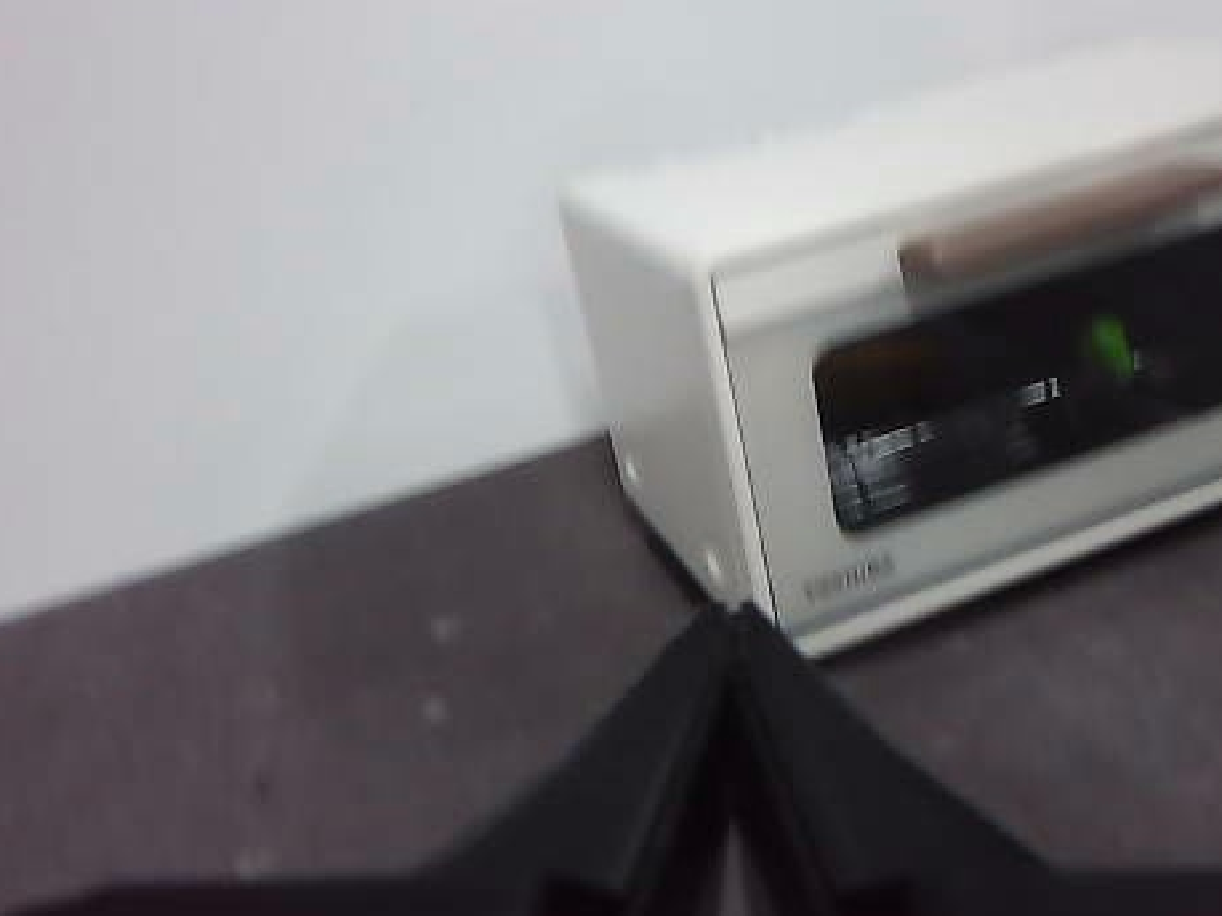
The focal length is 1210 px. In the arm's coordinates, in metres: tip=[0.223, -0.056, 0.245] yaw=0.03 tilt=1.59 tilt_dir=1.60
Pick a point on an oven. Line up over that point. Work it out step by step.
Oven: pixel (1052, 360)
Going straight down, the gripper lands: below the picture
Error right in the picture ≈ 0.118 m
Error up in the picture ≈ 0.383 m
Picture right, in the arm's axes = (cos(yaw), sin(yaw)) = (cos(0.03), sin(0.03)) = (1.000, 0.030)
Picture up, in the arm's axes = (-sin(yaw), cos(yaw)) = (-0.030, 1.000)
Move = error right × picture right + error up × picture up = 0.118 × (1.000, 0.030) + 0.383 × (-0.030, 1.000) = (0.107, 0.387) m
Goal = tip + move = (0.223, -0.056) + (0.107, 0.387) = (0.330, 0.331) m
Distance to move = √(0.107² + 0.387²) = 0.402 m
Lined up to begin with (within 0.02 m)? 0.402 ≥ 0.02, so no
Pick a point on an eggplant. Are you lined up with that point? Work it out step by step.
Eggplant: pixel (1108, 344)
Going straight down, the gripper lands: below the picture
Error right in the picture ≈ 0.144 m
Error up in the picture ≈ 0.393 m
Picture right, in the arm's axes = (cos(yaw), sin(yaw)) = (cos(0.03), sin(0.03)) = (1.000, 0.030)
Picture up, in the arm's axes = (-sin(yaw), cos(yaw)) = (-0.030, 1.000)
Move = error right × picture right + error up × picture up = 0.144 × (1.000, 0.030) + 0.393 × (-0.030, 1.000) = (0.132, 0.397) m
Goal = tip + move = (0.223, -0.056) + (0.132, 0.397) = (0.355, 0.341) m
Distance to move = √(0.132² + 0.397²) = 0.418 m
Lined up (within 0.02 m)? 0.418 ≥ 0.02, so no
